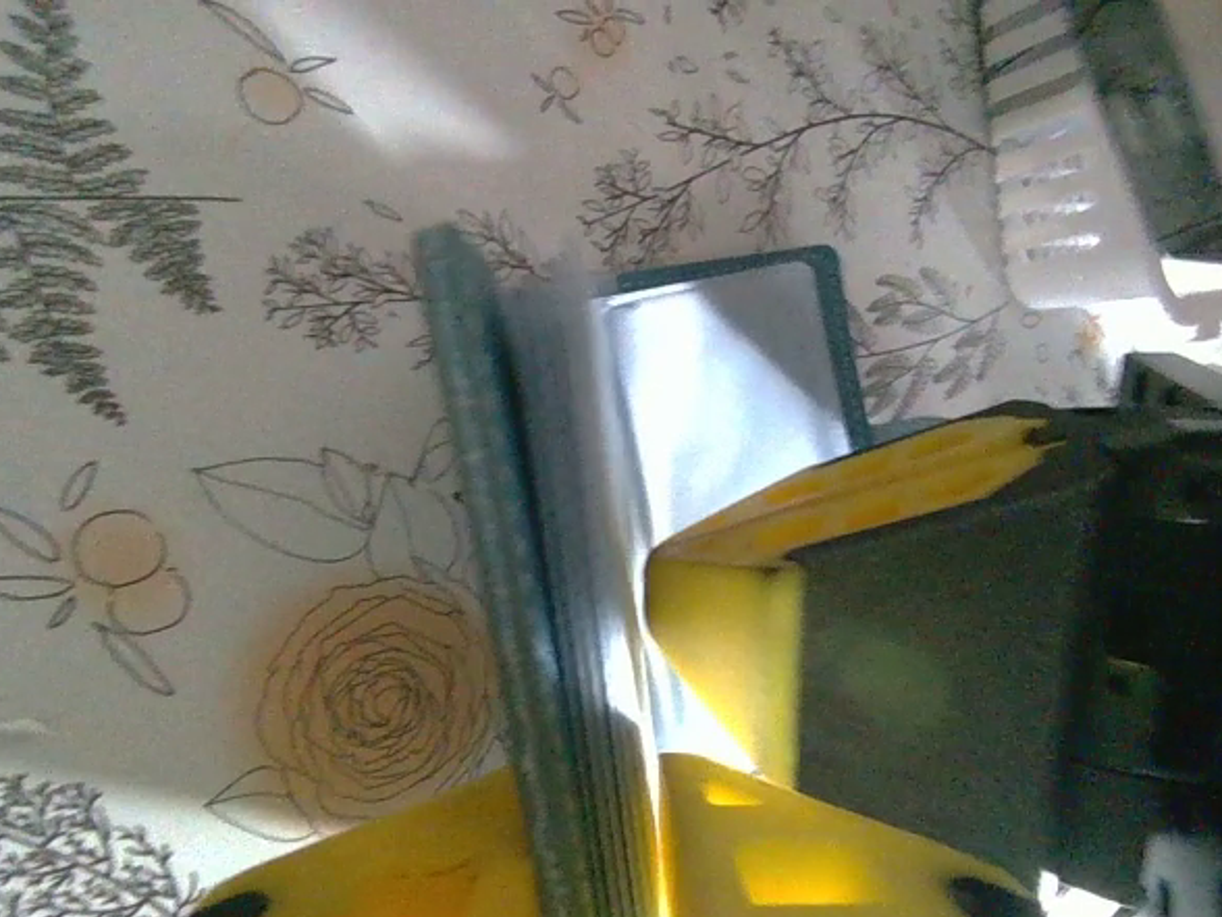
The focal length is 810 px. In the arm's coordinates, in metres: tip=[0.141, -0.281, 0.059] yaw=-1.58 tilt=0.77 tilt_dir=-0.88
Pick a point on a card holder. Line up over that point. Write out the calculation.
Card holder: pixel (522, 687)
Where the gripper would land: (438, 719)
Offset right in the picture ~ -0.016 m, ignoring height (the point only appears right of the landing spot because of the viewpoint)
Offset up in the picture ~ 0.016 m
Picture right, in the arm's axes = (cos(yaw), sin(yaw)) = (cos(-1.58), sin(-1.58)) = (-0.009, -1.000)
Picture up, in the arm's axes = (-sin(yaw), cos(yaw)) = (1.000, -0.009)
Move = offset right * picture right + offset up * picture up = -0.016 * (-0.009, -1.000) + 0.016 * (1.000, -0.009) = (0.016, 0.016) m
New position = tip + move = (0.141, -0.281) + (0.016, 0.016) = (0.157, -0.265) m
Length of the move = sqrt(0.016**2 + 0.016**2) = 0.023 m
Lined up before moving (within 0.02 m)? 0.023 >= 0.02, so no
